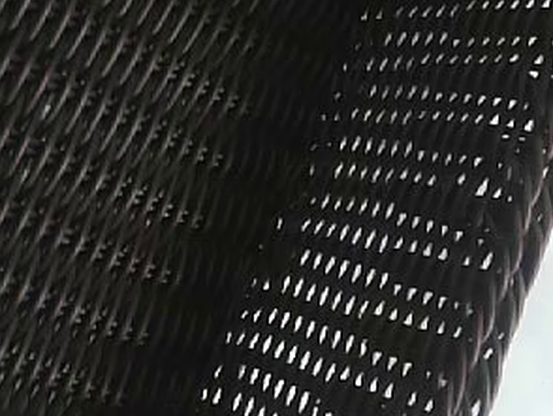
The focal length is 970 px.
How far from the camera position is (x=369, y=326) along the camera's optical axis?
29.0 centimetres

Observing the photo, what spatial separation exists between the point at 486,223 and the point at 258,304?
9.1 cm

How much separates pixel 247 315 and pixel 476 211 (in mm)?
94

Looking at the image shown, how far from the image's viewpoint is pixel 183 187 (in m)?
0.322

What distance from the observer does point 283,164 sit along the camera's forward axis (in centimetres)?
33.8

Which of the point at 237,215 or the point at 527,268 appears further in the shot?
the point at 237,215

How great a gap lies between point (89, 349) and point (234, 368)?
0.157 feet

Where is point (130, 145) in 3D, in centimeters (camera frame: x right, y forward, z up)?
(-4.6, 31.4, 2.0)

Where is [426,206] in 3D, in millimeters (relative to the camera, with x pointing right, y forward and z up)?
(45, 293, 1)

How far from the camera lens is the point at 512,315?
26.5cm

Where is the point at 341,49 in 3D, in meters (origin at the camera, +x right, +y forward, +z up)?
(0.023, 0.349, 0.056)

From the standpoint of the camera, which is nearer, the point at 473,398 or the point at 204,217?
the point at 473,398

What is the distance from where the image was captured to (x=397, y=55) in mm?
333

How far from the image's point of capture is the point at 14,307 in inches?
11.87

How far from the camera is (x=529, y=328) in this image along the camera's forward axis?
0.407 metres

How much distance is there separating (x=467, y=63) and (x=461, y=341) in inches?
3.64

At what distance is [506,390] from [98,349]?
0.594ft

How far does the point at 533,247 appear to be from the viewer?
264 mm

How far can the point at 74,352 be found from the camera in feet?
1.019

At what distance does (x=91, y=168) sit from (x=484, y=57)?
12.7 cm

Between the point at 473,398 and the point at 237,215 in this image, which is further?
the point at 237,215
